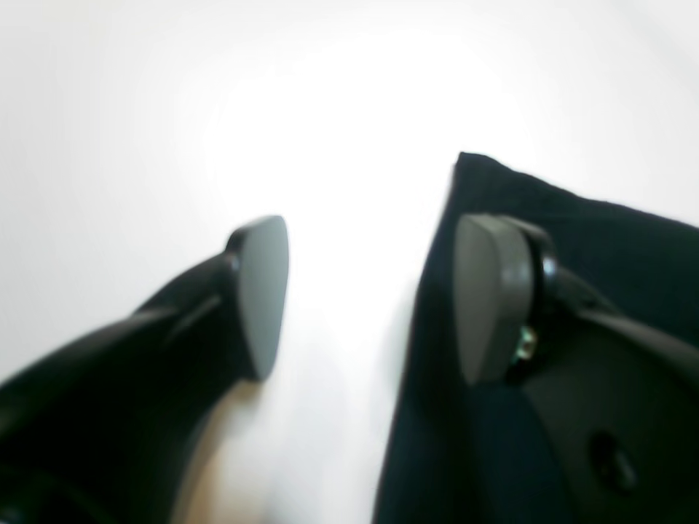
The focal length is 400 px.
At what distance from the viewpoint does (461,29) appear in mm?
187

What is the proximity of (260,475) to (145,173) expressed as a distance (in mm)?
129

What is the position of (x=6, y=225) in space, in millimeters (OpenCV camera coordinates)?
(-136, -15, 166)

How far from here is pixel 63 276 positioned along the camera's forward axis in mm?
161

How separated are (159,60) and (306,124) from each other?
2.87 inches

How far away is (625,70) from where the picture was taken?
0.602 ft

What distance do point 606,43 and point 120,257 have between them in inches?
9.56

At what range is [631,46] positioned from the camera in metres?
0.19

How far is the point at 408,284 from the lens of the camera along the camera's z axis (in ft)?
0.53

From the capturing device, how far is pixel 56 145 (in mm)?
174

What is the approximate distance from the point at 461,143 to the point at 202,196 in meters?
0.11

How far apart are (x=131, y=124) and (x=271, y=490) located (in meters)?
0.16

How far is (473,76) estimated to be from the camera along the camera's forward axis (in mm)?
181

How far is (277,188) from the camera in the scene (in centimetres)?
17.0

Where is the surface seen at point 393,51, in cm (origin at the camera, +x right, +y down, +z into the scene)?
(2.1, -9.8, 18.4)

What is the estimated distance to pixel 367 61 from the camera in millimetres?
183

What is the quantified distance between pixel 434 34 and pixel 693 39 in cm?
13.5

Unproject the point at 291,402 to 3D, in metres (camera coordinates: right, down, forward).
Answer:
(-0.021, 0.053, 0.150)
